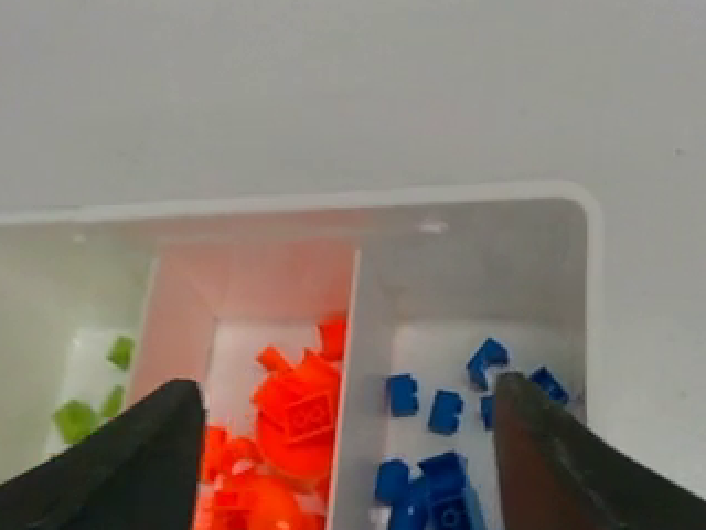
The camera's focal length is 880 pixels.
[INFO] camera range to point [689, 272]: 0.36 m
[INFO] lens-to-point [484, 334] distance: 0.37 m
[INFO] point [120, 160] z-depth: 0.48 m
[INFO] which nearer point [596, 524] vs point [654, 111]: point [596, 524]
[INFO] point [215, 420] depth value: 0.39 m
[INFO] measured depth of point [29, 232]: 0.36 m
